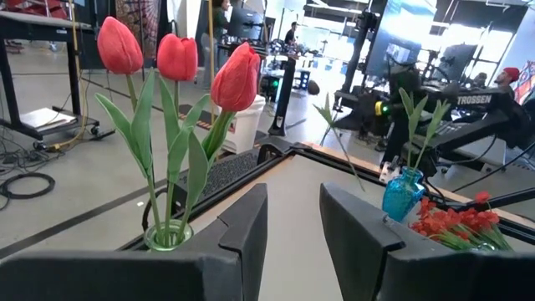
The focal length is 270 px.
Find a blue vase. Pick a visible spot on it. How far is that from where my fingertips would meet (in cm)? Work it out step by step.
Where the fingertips would meet: pixel (294, 200), depth ~ 11.0 cm
Blue vase: pixel (404, 192), depth ~ 59.8 cm
Ahead = object depth - fingertip depth = 59.8 - 11.0 = 48.8 cm
Right of the fingertips ~ 28.9 cm
Down from the fingertips ~ 6.9 cm
Total distance = sqrt(ahead**2 + right**2 + down**2) = sqrt(48.8**2 + 28.9**2 + 6.9**2) = 57.1 cm
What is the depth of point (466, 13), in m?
4.222
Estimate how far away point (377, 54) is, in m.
1.255
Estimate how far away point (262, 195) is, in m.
0.092
